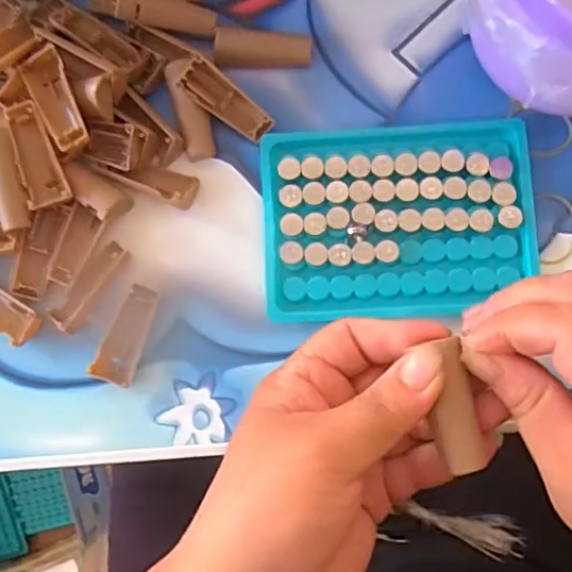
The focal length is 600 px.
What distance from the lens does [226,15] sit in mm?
319

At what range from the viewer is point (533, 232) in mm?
292

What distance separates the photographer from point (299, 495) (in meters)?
0.200

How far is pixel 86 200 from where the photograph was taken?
0.296 meters

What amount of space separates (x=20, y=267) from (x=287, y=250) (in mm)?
135

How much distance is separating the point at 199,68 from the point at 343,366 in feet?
0.523

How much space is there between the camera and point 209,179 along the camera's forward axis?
31.0cm

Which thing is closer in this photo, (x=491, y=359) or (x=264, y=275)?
(x=491, y=359)

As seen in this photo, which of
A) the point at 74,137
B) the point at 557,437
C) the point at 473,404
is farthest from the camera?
the point at 74,137

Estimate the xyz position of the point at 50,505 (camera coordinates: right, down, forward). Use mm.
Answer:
(-315, 293, 799)

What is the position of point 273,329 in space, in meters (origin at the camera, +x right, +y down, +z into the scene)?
(-0.006, 0.021, 0.295)

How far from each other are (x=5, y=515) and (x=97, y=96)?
2.248 feet

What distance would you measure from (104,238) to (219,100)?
9.0 cm

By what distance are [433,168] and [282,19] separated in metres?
0.115

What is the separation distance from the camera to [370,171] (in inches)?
11.64

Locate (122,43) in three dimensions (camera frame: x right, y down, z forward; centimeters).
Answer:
(-8.4, -12.5, 30.7)

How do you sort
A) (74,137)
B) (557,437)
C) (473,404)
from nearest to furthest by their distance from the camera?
1. (557,437)
2. (473,404)
3. (74,137)

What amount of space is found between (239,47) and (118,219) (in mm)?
107

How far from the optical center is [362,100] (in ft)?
1.016

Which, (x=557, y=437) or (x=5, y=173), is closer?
(x=557, y=437)

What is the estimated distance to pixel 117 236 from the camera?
0.305 meters

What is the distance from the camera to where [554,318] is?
0.194 meters
